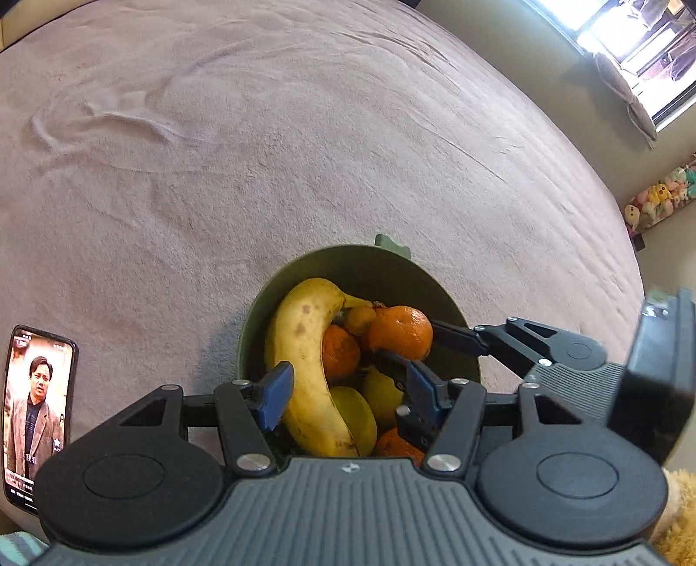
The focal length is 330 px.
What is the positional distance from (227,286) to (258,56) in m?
0.410

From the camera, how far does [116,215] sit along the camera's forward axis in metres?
0.236

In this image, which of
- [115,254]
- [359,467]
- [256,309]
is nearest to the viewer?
[359,467]

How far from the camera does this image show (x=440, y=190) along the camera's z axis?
456mm

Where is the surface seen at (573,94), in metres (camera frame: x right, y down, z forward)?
(1.438, -1.262, 1.423)

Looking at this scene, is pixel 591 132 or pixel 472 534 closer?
pixel 472 534

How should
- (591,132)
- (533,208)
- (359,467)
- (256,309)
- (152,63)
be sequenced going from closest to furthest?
1. (359,467)
2. (256,309)
3. (152,63)
4. (533,208)
5. (591,132)

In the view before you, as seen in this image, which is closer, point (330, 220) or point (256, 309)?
point (256, 309)

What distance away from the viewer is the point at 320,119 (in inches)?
15.88

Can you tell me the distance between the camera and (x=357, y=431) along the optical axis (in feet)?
0.707

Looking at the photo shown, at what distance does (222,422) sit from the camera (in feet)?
0.249

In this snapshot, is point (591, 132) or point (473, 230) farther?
point (591, 132)

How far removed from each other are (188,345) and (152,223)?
0.118 metres

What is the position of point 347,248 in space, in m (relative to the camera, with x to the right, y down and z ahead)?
(-0.002, -0.032, 0.244)

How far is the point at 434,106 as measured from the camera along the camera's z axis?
22.71 inches

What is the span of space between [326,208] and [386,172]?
12.6 centimetres

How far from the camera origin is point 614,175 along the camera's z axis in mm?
1655

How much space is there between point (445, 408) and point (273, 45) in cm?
61.4

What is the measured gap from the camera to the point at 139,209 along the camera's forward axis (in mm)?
249

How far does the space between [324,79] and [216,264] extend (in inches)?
15.08

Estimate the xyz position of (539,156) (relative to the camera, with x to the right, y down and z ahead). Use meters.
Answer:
(0.542, -0.386, 0.760)

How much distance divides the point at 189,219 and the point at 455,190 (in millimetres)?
386

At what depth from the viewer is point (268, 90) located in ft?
1.266
